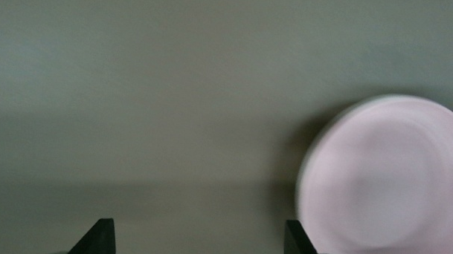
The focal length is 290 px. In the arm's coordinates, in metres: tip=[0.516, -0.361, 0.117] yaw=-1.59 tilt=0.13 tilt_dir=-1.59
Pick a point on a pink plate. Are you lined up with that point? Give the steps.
Pink plate: pixel (378, 184)
Spot straight below the gripper: (191, 179)
Offset right in the image ≈ 0.190 m
Offset up in the image ≈ -0.010 m
Image right, in the arm's axes = (cos(yaw), sin(yaw)) = (cos(-1.59), sin(-1.59)) = (-0.019, -1.000)
Image up, in the arm's axes = (-sin(yaw), cos(yaw)) = (1.000, -0.019)
Move = offset right × image right + offset up × image up = 0.190 × (-0.019, -1.000) + (-0.010) × (1.000, -0.019) = (-0.014, -0.190) m
New position = tip + move = (0.516, -0.361) + (-0.014, -0.190) = (0.502, -0.551) m
Length of the move = √((-0.014)² + (-0.190)²) = 0.191 m
Lined up (within 0.02 m)? 0.191 ≥ 0.02, so no
